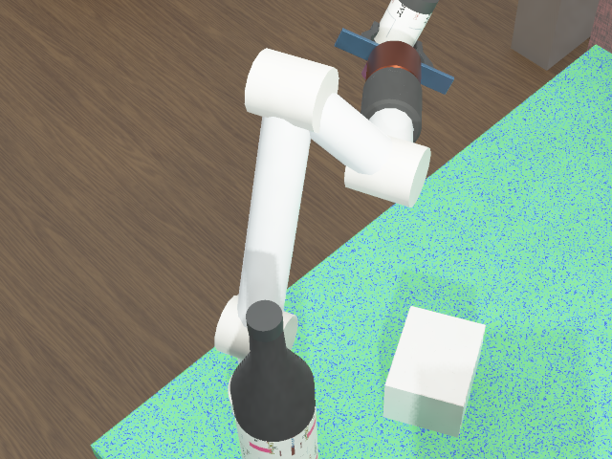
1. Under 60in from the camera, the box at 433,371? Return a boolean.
True
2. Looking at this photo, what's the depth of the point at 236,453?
43.5in
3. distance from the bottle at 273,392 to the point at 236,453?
9.0in
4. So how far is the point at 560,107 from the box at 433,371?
19.3in
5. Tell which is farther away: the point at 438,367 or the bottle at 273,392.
The point at 438,367
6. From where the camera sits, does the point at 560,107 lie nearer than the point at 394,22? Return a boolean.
False
